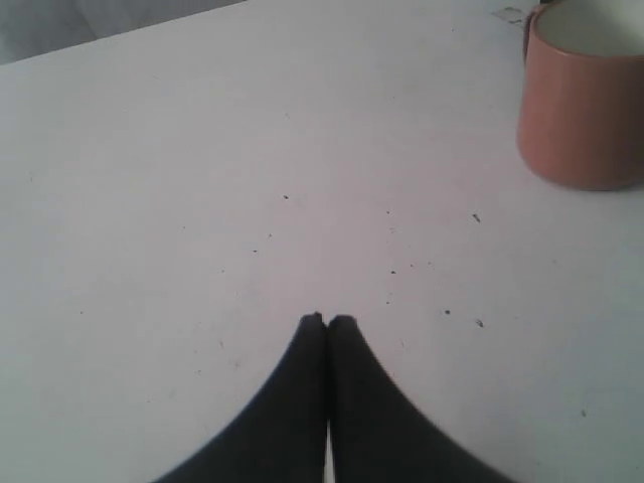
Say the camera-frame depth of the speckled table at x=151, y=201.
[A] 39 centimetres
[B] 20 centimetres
A
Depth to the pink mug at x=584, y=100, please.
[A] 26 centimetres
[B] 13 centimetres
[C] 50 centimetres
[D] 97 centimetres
A
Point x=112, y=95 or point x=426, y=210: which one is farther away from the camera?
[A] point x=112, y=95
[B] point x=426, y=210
A
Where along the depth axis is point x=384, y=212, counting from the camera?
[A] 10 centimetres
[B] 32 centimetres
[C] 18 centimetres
B
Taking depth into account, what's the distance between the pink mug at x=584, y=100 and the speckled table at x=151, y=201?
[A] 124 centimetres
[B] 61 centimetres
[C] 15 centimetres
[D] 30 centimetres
D
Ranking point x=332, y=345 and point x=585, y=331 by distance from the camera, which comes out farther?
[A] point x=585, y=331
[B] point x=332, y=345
A
